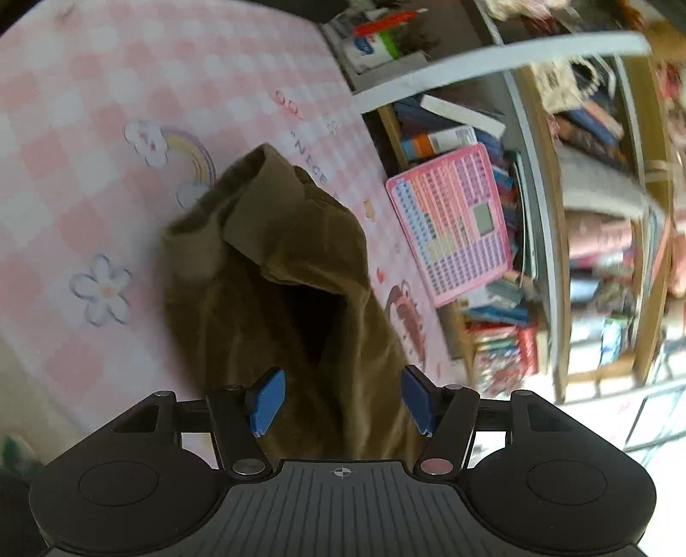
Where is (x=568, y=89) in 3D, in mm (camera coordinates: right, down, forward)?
(403, -371, 378)

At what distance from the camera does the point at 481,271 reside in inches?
26.49

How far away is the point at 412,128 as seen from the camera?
1.915 feet

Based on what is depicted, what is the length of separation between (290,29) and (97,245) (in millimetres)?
430

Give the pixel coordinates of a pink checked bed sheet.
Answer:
[77, 129]

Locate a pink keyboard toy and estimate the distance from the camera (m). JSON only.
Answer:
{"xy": [455, 223], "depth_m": 0.605}

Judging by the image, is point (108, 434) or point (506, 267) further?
point (506, 267)

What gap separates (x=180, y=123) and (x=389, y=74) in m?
0.499

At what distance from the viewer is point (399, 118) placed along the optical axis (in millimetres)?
585

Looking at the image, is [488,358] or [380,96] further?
[488,358]

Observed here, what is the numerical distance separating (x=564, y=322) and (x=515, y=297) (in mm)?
151

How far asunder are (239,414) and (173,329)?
12.2cm

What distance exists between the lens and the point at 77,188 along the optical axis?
0.410 feet

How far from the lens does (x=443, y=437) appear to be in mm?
71

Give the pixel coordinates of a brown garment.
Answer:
(275, 274)

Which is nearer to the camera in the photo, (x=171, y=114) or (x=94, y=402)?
(x=94, y=402)

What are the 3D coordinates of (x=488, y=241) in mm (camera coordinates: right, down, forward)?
(312, -118, 635)

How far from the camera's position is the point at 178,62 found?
186 millimetres

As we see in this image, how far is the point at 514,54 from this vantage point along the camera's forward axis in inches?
14.41

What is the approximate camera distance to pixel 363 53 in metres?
0.495
